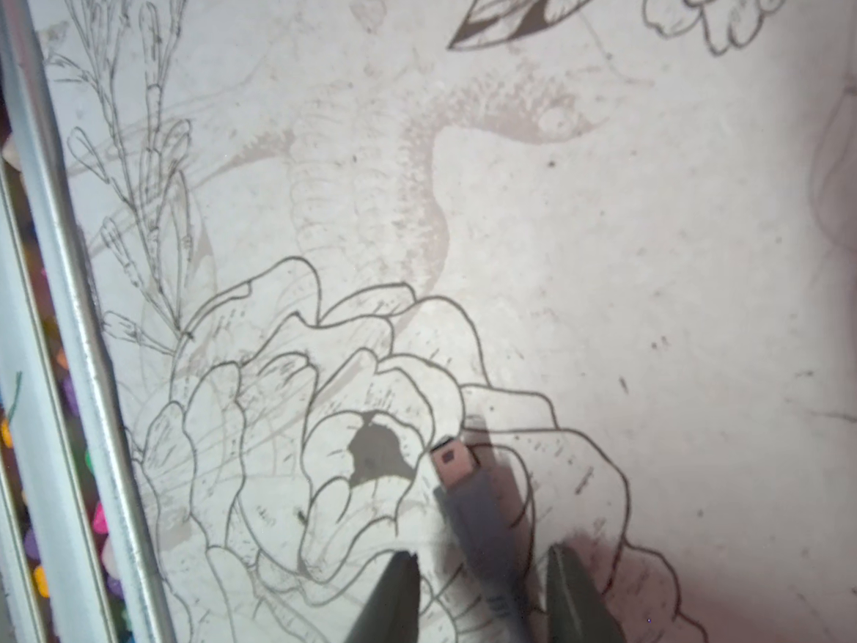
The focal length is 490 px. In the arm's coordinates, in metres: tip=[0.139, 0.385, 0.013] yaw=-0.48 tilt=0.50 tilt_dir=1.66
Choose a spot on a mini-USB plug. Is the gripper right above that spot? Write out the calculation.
Mini-USB plug: pixel (463, 484)
Going straight down, the gripper lands at: (489, 572)
Error right in the image ≈ -0.005 m
Error up in the image ≈ 0.016 m
Image right, in the arm's axes = (cos(yaw), sin(yaw)) = (cos(-0.48), sin(-0.48)) = (0.887, -0.462)
Image up, in the arm's axes = (-sin(yaw), cos(yaw)) = (0.462, 0.887)
Move = error right × image right + error up × image up = -0.005 × (0.887, -0.462) + 0.016 × (0.462, 0.887) = (0.003, 0.017) m
Target = tip + move = (0.139, 0.385) + (0.003, 0.017) = (0.142, 0.402) m
Distance to move = √(0.003² + 0.017²) = 0.017 m
Lined up (within 0.02 m)? 0.017 < 0.02, so yes
